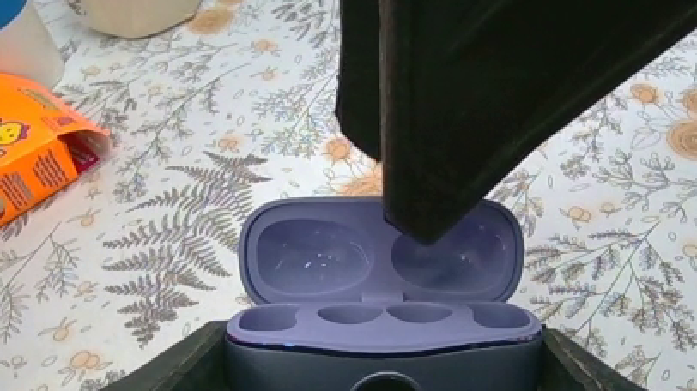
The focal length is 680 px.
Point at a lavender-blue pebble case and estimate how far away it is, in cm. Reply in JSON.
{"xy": [380, 352], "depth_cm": 12.3}
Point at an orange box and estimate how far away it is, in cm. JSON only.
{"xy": [14, 132], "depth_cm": 44.0}
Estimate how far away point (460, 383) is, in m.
0.126
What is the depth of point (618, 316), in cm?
36.7
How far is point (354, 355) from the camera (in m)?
0.122
